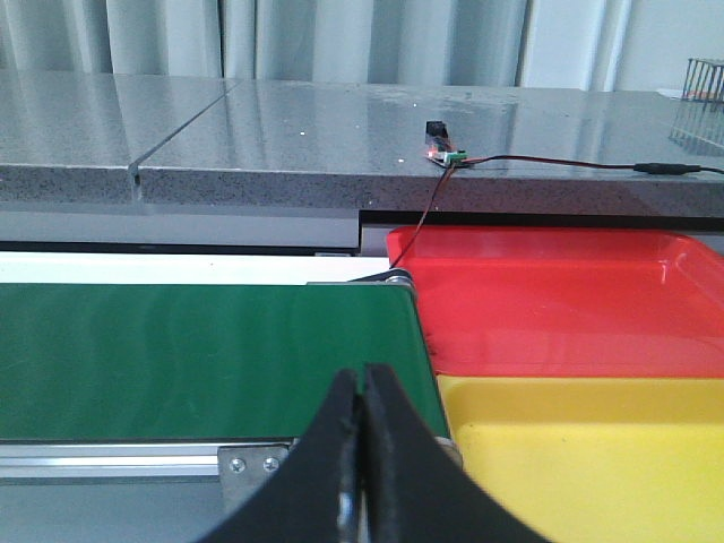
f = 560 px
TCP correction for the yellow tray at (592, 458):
Right 13.9 cm and down 16.6 cm.
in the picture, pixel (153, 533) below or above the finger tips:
Below.
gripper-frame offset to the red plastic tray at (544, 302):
Right 16.8 cm, down 15.1 cm and forward 37.8 cm.
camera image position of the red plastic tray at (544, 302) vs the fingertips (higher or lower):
Higher.
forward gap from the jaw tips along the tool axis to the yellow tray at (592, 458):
18.4 cm.
